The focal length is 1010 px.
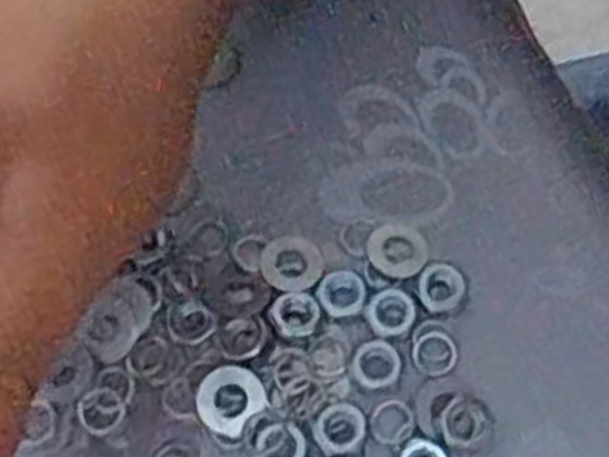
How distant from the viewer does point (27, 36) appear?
184 millimetres

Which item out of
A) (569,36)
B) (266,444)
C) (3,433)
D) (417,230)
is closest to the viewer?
(3,433)

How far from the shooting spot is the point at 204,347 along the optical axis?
0.259 m

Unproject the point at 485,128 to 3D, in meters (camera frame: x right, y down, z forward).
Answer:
(0.052, -0.028, 0.287)

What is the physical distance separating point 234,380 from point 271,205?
0.051 meters

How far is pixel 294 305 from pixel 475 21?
0.107m

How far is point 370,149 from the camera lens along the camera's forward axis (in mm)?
284

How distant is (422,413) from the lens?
0.250 meters

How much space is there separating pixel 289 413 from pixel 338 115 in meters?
0.087

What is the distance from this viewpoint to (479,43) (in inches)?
11.76

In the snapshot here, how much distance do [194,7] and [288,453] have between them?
107mm

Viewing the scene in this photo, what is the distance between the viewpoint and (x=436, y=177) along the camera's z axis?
0.915 feet

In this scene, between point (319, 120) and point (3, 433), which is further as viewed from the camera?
point (319, 120)

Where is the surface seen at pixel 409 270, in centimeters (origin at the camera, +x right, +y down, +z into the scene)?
(2.8, 1.1, 26.7)

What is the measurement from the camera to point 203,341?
0.260 meters

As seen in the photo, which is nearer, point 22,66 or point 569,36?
point 22,66

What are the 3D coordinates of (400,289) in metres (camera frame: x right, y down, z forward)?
(0.025, 0.016, 0.264)

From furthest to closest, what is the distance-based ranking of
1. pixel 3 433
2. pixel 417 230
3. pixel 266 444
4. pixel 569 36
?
pixel 569 36, pixel 417 230, pixel 266 444, pixel 3 433

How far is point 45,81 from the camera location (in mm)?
183

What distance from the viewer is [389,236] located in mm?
271

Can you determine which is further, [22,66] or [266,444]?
[266,444]
